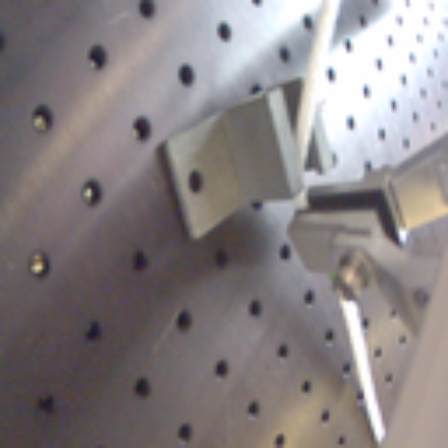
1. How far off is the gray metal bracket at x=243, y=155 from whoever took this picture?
0.140 m
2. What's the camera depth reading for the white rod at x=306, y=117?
0.132 m
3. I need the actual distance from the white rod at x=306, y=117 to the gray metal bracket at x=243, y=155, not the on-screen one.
0.027 m
